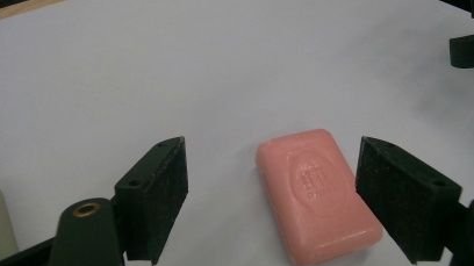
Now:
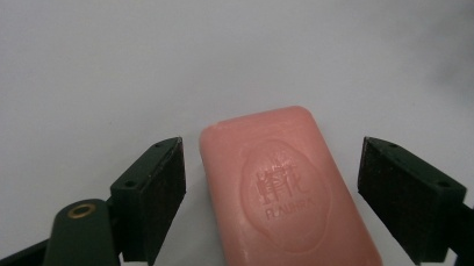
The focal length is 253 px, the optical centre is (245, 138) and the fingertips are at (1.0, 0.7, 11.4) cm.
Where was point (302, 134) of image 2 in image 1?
[326, 146]
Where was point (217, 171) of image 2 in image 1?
[273, 170]
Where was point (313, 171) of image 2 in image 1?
[335, 170]
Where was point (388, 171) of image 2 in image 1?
[385, 170]
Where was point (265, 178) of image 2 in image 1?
[305, 174]
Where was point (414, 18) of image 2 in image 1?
[400, 61]
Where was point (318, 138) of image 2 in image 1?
[337, 149]
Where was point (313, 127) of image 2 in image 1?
[333, 142]
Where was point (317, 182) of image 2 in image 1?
[338, 177]
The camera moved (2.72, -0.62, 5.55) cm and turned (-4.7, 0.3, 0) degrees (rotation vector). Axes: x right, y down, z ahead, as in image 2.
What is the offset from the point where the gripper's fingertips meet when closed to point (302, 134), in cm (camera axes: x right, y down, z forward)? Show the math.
Same point in image 1: (326, 146)
Lens distortion: small
Corrected for the turn = (326, 146) rotated by (4.7, -0.3, 0) degrees = (325, 125)
Disparity in x = 325 - 302 = 23 px
Pixels from centre = 325 - 245 = 80 px
Depth = (focal length * move right - pixels from centre * move ahead) / disparity = (253 * 2.72 - 80 * 5.55) / 23 = (688.16 - 444) / 23 = 244.16 / 23 = 10.6 cm
Right of the camera = (x - centre x) * depth / focal length = (302 - 245) * 10.6 / 253 = 2.4 cm
Down from the camera = (y - centre y) * depth / focal length = (134 - 138) * 10.6 / 253 = -0.2 cm
Offset = (right, down, depth) - fingertips = (2.4, -0.2, 10.6) - (1.0, 0.7, 11.4) = (1.4, -0.9, -0.8) cm
Between the fingers? maybe
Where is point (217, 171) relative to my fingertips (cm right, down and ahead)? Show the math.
Same point in image 1: (273, 170)
Lens distortion: small
Corrected for the turn = (273, 170) rotated by (4.7, -0.3, 0) degrees = (271, 149)
Disparity in x = 271 - 217 = 54 px
Pixels from centre = 271 - 245 = 26 px
Depth = (focal length * move right - pixels from centre * move ahead) / disparity = (253 * 2.72 - 26 * 5.55) / 54 = (688.16 - 144.3) / 54 = 543.86 / 54 = 10.1 cm
Right of the camera = (x - centre x) * depth / focal length = (217 - 245) * 10.1 / 253 = -1.1 cm
Down from the camera = (y - centre y) * depth / focal length = (171 - 138) * 10.1 / 253 = 1.3 cm
Offset = (right, down, depth) - fingertips = (-1.1, 1.3, 10.1) - (1.0, 0.7, 11.4) = (-2.1, 0.6, -1.3) cm
Between the fingers? maybe
